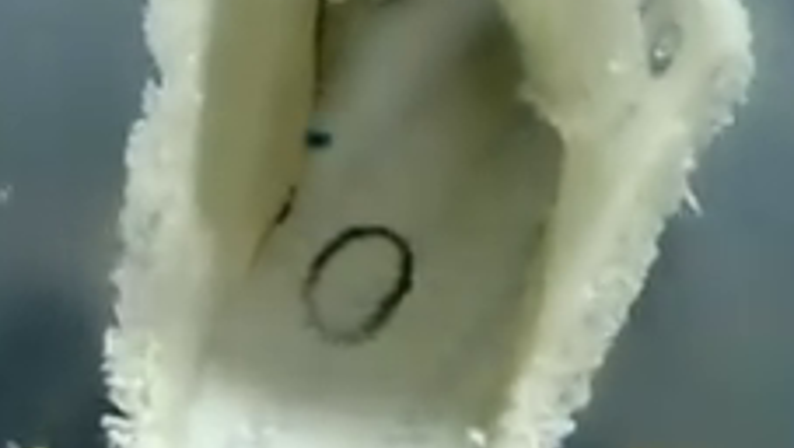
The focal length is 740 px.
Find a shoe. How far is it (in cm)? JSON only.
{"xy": [449, 50], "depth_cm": 20.6}
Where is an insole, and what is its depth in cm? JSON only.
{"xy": [348, 400], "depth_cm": 15.5}
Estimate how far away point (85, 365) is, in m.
0.162
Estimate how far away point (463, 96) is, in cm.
20.0
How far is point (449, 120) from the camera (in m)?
0.195
